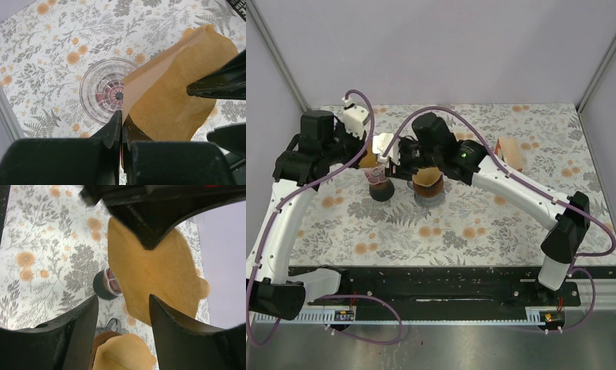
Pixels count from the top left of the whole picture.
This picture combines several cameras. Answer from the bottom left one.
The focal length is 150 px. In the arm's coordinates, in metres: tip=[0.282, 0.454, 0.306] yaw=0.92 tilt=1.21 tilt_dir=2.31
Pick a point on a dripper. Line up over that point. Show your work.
Dripper: pixel (111, 283)
Spot straight below the gripper: (79, 315)
Gap right in the image ~ 0.041 m
Gap up in the image ~ 0.058 m
Image right, in the arm's axes = (cos(yaw), sin(yaw)) = (cos(0.92), sin(0.92)) = (0.606, 0.796)
Image up, in the arm's axes = (-sin(yaw), cos(yaw)) = (-0.796, 0.606)
Move = gap right * image right + gap up * image up = 0.041 * (0.606, 0.796) + 0.058 * (-0.796, 0.606) = (-0.021, 0.068) m
Goal = tip + move = (0.282, 0.454) + (-0.021, 0.068) = (0.261, 0.522) m
Distance to move = sqrt((-0.021)**2 + 0.068**2) = 0.071 m
Lined up before the move (within 0.02 m)? 0.071 >= 0.02, so no
